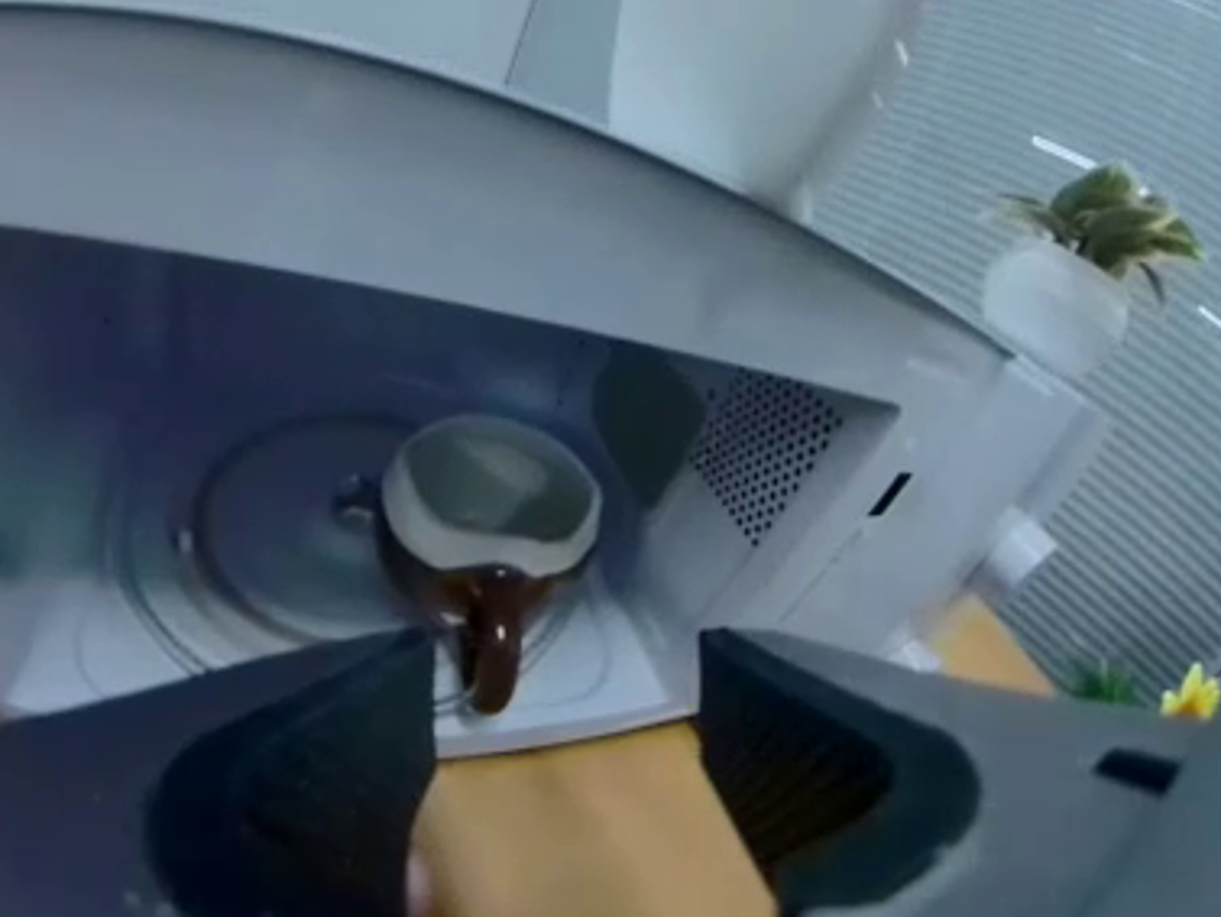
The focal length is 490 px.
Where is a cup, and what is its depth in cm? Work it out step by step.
Location: (523, 539)
Opposite edges: (380, 501), (551, 594)
Size in pixels = √((551 − 380)² + (594 − 501)²) = 195 px
Actual size ≈ 7.4 cm
Depth = focal length × actual size ÷ size in pixels = 490 × 7.4 ÷ 195 = 18.6 cm
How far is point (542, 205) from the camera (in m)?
0.069
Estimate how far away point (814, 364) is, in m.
0.110
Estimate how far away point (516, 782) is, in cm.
19.5
